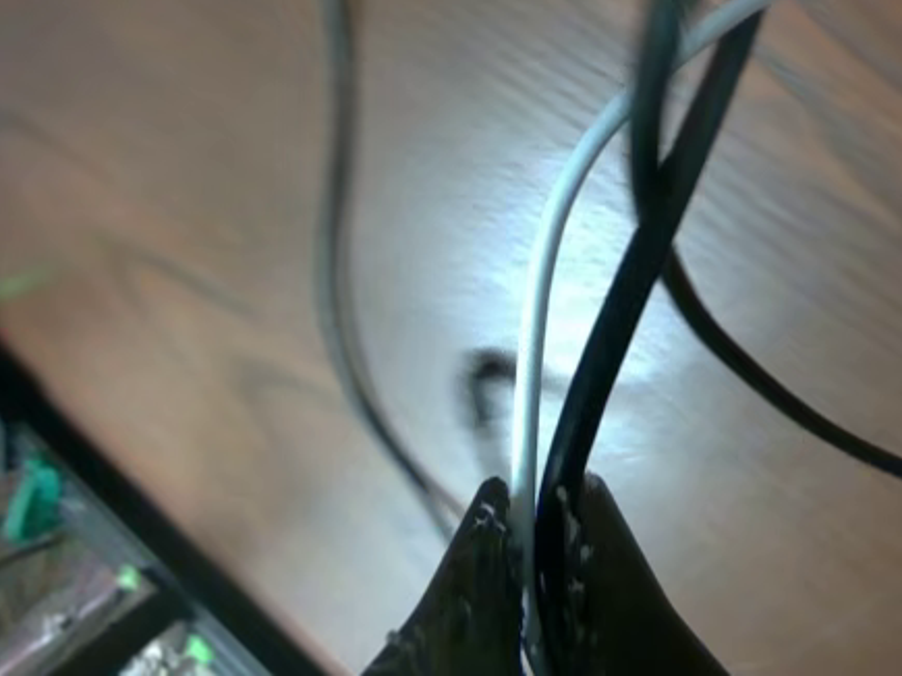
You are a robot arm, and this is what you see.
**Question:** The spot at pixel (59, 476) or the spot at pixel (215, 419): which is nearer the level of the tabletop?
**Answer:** the spot at pixel (215, 419)

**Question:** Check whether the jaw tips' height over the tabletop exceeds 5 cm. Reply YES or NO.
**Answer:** YES

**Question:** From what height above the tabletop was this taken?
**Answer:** 17.5 cm

